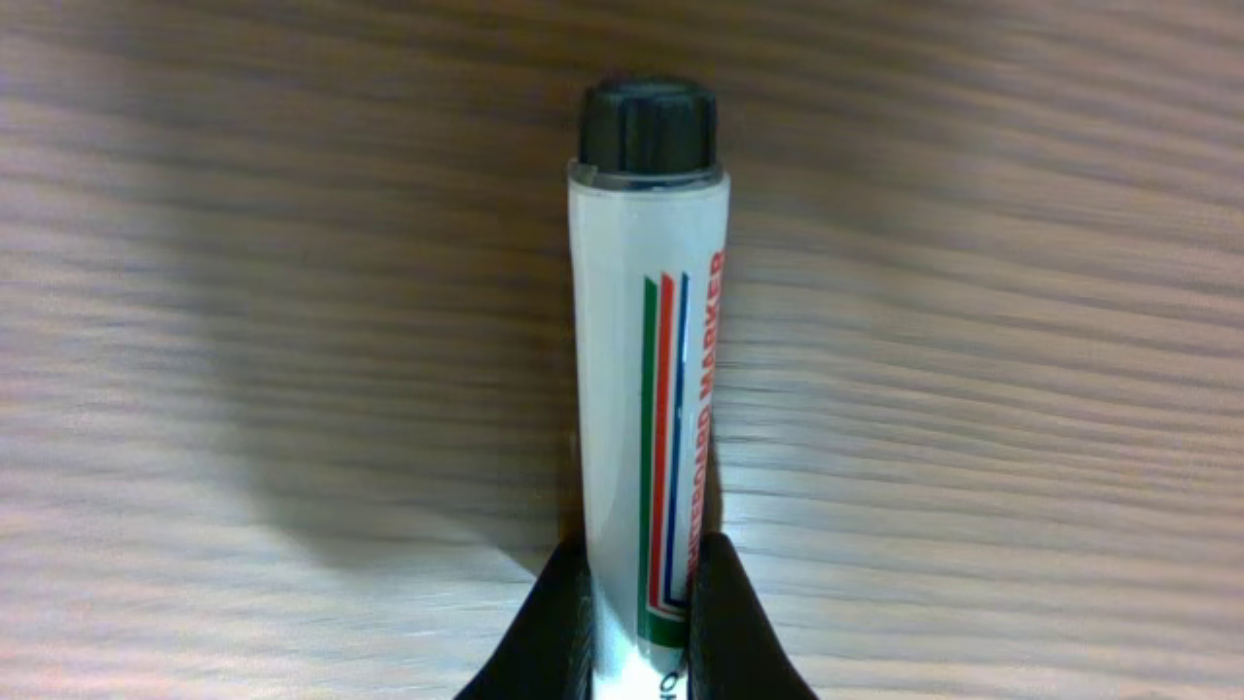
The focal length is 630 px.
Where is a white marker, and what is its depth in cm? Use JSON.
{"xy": [650, 183], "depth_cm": 5.8}
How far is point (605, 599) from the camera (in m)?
0.080
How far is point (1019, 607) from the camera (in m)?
0.115
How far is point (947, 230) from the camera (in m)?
0.079
